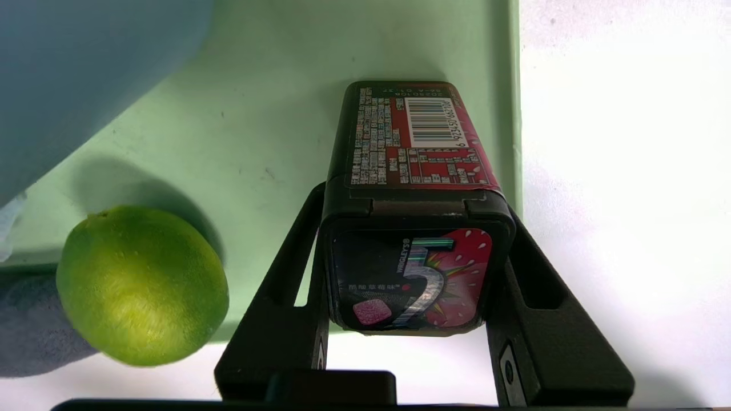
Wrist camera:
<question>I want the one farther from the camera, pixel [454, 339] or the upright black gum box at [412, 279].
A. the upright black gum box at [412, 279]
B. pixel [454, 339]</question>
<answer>B. pixel [454, 339]</answer>
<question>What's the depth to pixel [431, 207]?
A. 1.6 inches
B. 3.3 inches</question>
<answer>B. 3.3 inches</answer>
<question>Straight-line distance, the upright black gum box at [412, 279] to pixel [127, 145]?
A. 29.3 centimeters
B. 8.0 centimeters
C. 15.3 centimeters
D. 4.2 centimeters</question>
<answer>C. 15.3 centimeters</answer>
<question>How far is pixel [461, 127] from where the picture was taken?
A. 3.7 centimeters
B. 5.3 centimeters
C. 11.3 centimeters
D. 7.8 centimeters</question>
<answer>C. 11.3 centimeters</answer>
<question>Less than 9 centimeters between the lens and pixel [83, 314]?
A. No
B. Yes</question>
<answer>A. No</answer>
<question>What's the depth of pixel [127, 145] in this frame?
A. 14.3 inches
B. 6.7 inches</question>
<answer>B. 6.7 inches</answer>
